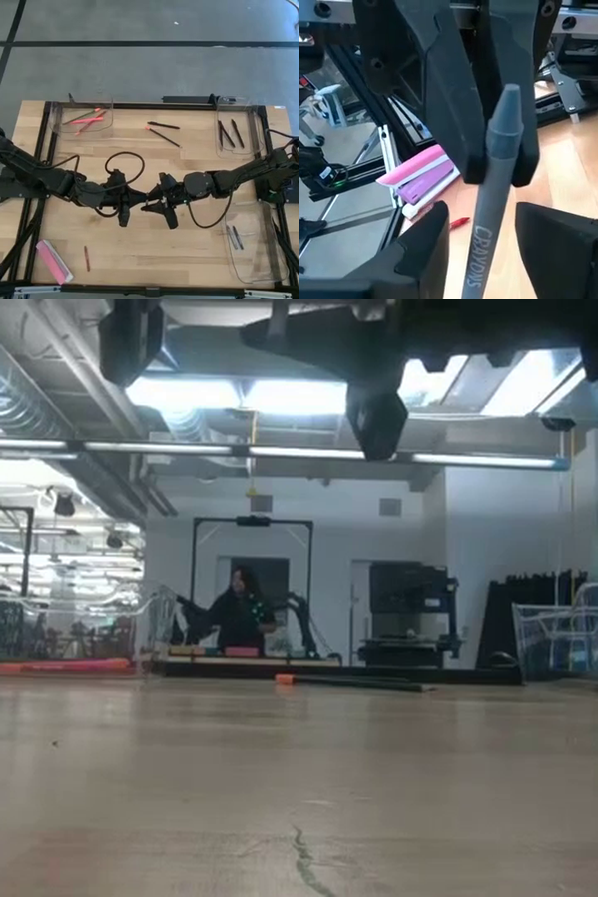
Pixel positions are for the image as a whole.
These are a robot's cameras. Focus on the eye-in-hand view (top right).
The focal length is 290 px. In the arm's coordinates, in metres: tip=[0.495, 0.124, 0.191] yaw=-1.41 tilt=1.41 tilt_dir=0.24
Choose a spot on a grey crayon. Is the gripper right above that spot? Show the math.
Grey crayon: at (489, 181)
Where the gripper would land: (490, 209)
Offset right in the picture ≈ 0.010 m
Offset up in the picture ≈ -0.026 m, ignoring height (the point only appears above the landing spot because of the viewpoint)
Picture right, in the arm's axes = (cos(yaw), sin(yaw)) = (cos(-1.41), sin(-1.41)) = (0.160, -0.987)
Picture up, in the arm's axes = (-sin(yaw), cos(yaw)) = (0.987, 0.160)
Move = offset right * picture right + offset up * picture up = 0.010 * (0.160, -0.987) + (-0.026) * (0.987, 0.160) = (-0.024, -0.014) m
Target = tip + move = (0.495, 0.124) + (-0.024, -0.014) = (0.471, 0.110) m
Distance to move = sqrt((-0.024)^2 + (-0.014)^2) = 0.028 m
Lined up (within 0.02 m)? 0.028 >= 0.02, so no
